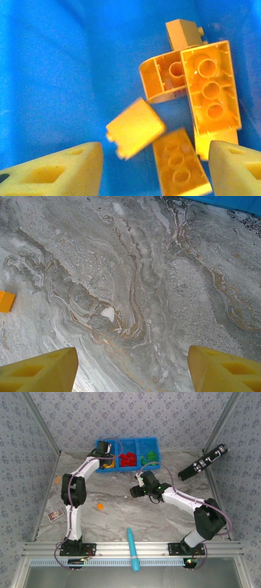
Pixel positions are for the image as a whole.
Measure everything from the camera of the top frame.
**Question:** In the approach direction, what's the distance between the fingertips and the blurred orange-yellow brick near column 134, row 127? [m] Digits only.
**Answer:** 0.064

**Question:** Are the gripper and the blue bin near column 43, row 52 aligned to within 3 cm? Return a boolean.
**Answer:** false

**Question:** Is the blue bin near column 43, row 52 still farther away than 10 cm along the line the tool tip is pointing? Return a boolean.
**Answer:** false

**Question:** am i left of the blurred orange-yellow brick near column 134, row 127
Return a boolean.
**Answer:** false

